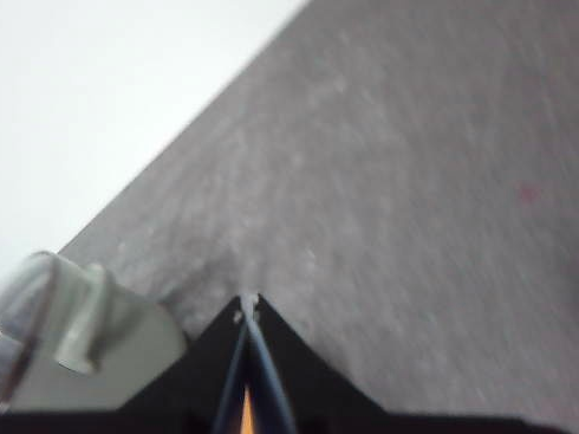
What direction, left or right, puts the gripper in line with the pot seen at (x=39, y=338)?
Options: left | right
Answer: left
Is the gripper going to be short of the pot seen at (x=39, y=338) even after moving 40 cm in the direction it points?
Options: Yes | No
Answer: No
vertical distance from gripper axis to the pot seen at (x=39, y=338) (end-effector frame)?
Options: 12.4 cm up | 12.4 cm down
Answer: 12.4 cm down
